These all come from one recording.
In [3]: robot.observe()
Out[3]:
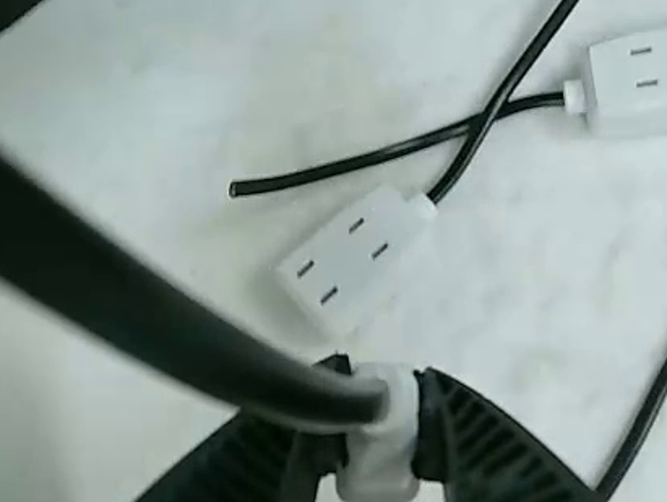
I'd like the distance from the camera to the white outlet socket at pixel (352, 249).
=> 25.6 centimetres
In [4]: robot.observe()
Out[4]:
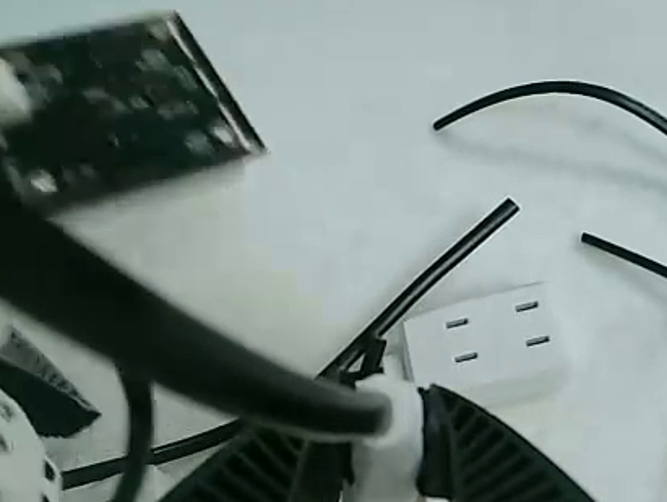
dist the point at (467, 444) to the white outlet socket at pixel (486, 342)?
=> 12.8 centimetres
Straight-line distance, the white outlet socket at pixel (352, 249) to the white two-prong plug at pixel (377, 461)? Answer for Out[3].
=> 13.8 centimetres
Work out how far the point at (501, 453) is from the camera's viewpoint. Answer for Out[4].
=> 10.5 centimetres
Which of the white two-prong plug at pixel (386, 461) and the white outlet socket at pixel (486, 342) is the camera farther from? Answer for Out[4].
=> The white outlet socket
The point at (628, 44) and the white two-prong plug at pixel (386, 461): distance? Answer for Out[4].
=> 24.0 centimetres
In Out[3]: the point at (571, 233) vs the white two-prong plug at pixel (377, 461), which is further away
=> The point at (571, 233)
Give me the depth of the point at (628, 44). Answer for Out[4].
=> 29.5 centimetres
